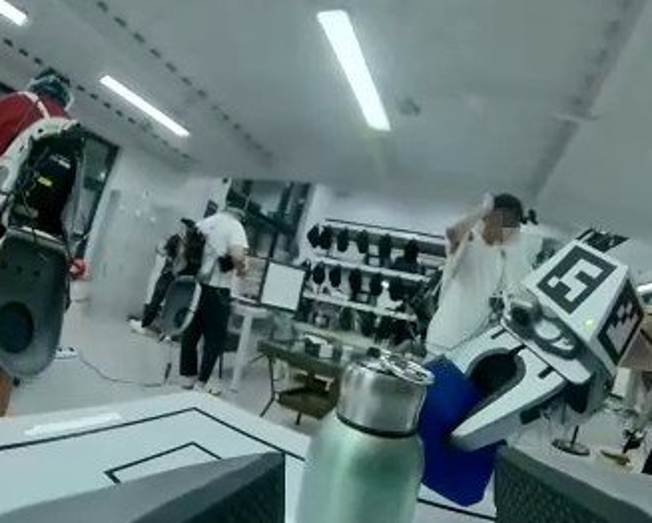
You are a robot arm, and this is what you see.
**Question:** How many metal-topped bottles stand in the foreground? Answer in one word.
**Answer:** One

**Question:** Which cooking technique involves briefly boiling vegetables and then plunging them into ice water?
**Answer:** Blanching

**Question:** what depth is the surface at (425, 94) at
Give it in m.
**Answer:** 2.45 meters.

**Question:** Does the gap between the lens and the surface at (549, 354) exceed 0.4 meters? Return a boolean.
**Answer:** False

**Question:** What depth does the camera see the bottle at (359, 468) at, in m?
**Answer:** 0.16 meters.

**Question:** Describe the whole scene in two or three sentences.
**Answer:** This is a bright indoor workspace seen at a tilt, with long ceiling lights and a white table in the foreground. A green bottle with a metallic top stands near the camera, beside a blue object and a white gripper-like device. Several people are standing farther back, some wearing bulky gear on their backs, near shelves holding rows of dark items.

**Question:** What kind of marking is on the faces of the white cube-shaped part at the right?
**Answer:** Black-and-white square marker patterns

